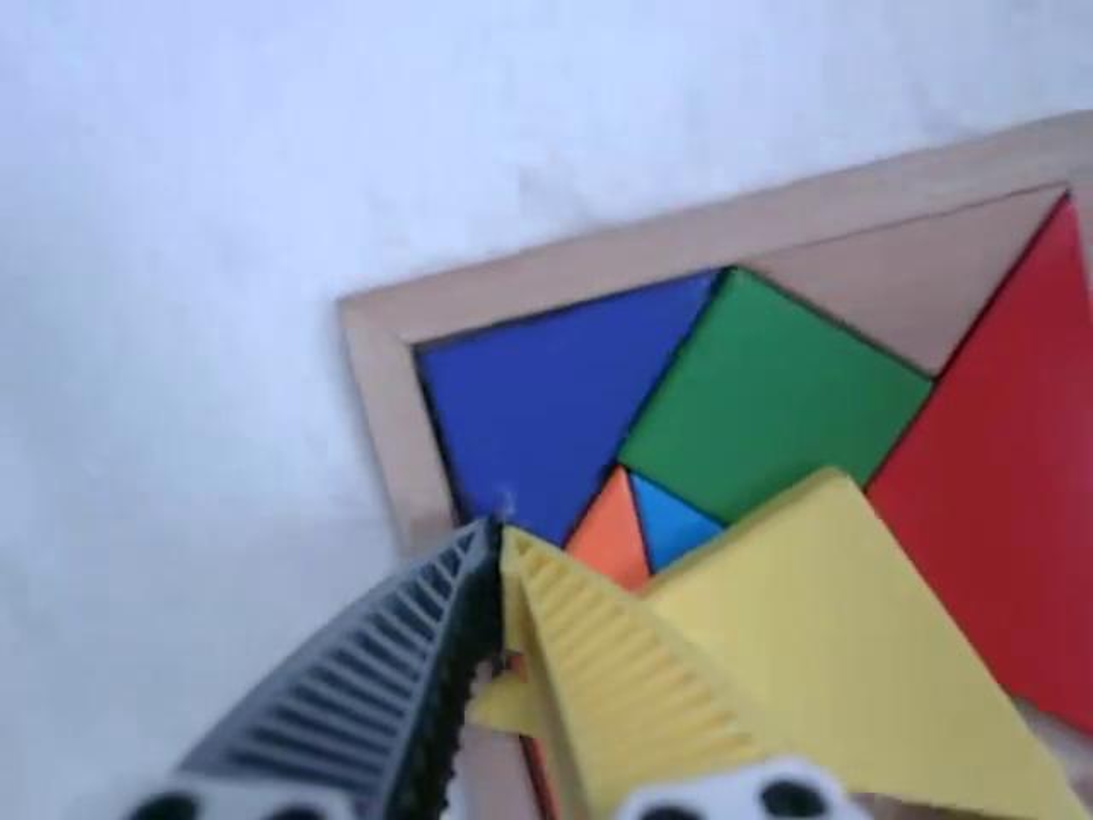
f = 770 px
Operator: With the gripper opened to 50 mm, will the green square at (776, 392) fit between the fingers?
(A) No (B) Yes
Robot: (B) Yes
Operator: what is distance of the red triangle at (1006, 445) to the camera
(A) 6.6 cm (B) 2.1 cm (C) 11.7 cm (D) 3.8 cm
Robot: (C) 11.7 cm
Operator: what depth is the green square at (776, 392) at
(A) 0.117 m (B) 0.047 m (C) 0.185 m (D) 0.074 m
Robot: (A) 0.117 m
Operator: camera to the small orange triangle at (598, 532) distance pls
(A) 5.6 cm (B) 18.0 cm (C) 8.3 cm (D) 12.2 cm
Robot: (D) 12.2 cm
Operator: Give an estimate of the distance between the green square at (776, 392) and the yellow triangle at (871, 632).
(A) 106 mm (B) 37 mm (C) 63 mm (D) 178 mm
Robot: (B) 37 mm
